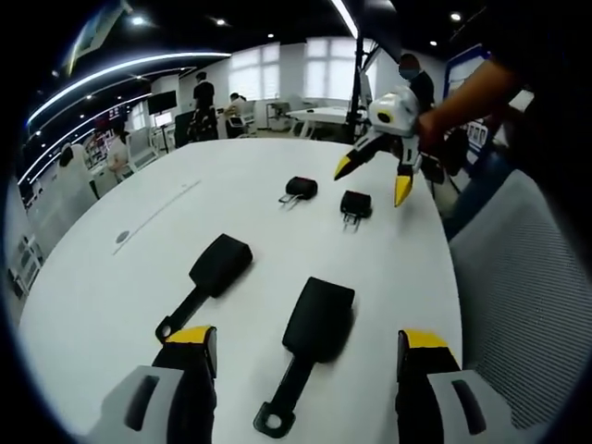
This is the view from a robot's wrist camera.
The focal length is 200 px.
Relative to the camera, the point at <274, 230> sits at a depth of 28.9 centimetres.
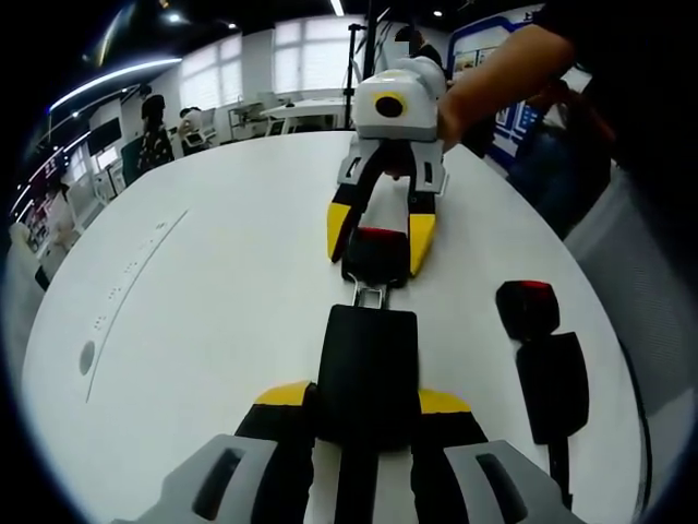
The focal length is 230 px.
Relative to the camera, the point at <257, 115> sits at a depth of 275.9 centimetres.
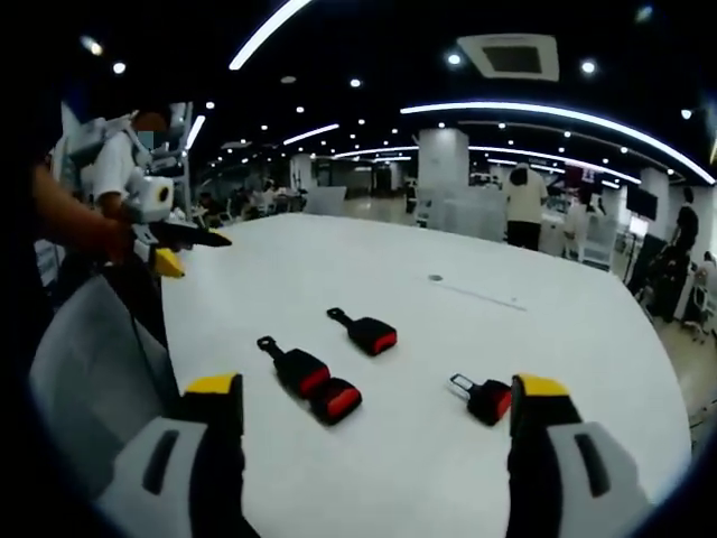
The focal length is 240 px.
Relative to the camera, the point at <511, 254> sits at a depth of 80.1 centimetres.
